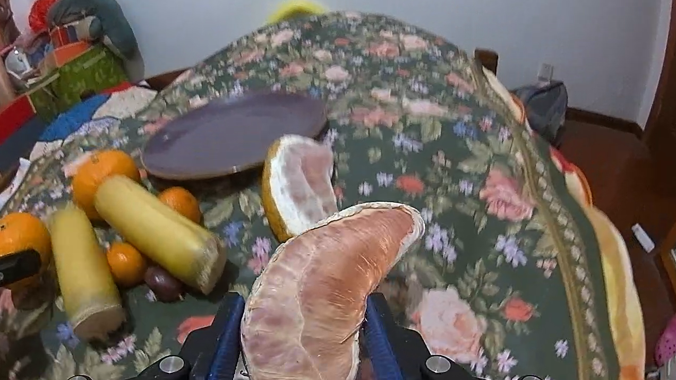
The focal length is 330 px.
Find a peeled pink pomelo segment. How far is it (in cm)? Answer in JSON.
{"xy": [327, 300], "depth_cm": 10.2}
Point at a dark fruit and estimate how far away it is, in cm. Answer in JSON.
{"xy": [161, 282], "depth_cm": 18.6}
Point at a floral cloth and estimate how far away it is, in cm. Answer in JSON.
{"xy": [444, 189], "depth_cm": 24.6}
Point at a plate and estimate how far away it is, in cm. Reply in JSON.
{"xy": [231, 135], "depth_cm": 33.9}
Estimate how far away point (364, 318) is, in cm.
10.5
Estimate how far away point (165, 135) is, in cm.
33.9
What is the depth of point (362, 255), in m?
0.118
